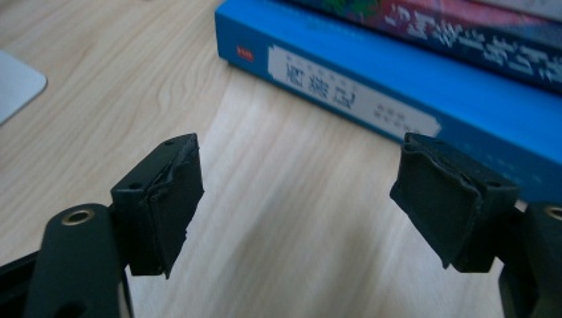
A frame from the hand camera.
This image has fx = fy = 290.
Q: How far off is point (48, 86) from whoever took this picture in inches? Format: JSON
A: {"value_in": 6.8}
Q: Depth reading at point (427, 261) in inches? Format: JSON
A: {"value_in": 4.5}
Q: Need depth of point (463, 13) from the camera. Report lengths in inches. Format: JSON
A: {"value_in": 4.3}
Q: please estimate depth for point (125, 106)
Report lengths in inches. Format: JSON
A: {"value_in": 6.4}
Q: I want to know how far point (233, 219) is from the camera. Report lengths in inches. Format: JSON
A: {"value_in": 5.0}
Q: How far does point (251, 159) lie from the point of view of this shot in inches? Format: JSON
A: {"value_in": 5.5}
Q: Give me the range from the camera to point (332, 200). Report lengths in inches. Format: JSON
A: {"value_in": 5.0}
